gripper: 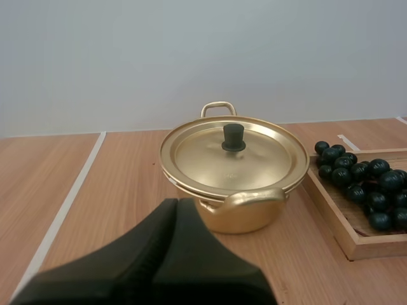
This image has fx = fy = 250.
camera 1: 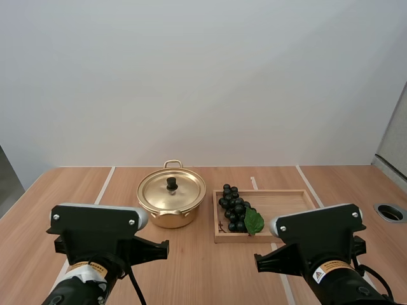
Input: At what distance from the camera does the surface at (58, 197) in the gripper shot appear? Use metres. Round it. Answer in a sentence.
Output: From where the picture was taken, the surface at (58, 197) in the gripper shot is about 0.33 m away.
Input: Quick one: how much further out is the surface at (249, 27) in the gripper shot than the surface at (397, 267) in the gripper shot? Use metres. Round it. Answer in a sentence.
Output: The surface at (249, 27) in the gripper shot is more remote from the camera than the surface at (397, 267) in the gripper shot by 0.17 m.
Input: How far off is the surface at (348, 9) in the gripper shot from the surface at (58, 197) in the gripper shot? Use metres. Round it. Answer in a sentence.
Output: Going straight from the surface at (58, 197) in the gripper shot to the surface at (348, 9) in the gripper shot covers 0.53 m.
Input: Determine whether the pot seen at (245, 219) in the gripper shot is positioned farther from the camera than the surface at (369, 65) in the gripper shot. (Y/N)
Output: N.
